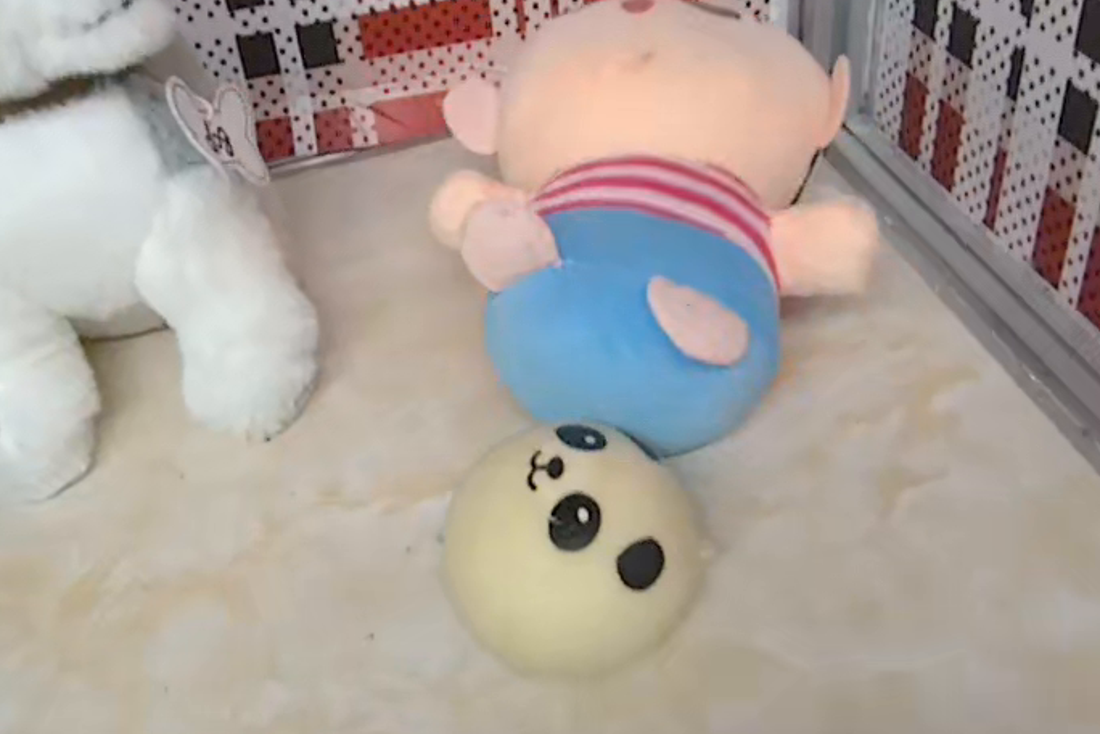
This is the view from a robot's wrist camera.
[INFO] the cream ball toy seen at (x=574, y=554) depth: 27.5 centimeters
[INFO] the cream ball toy seen at (x=574, y=554) grasp width: 6.5 centimeters
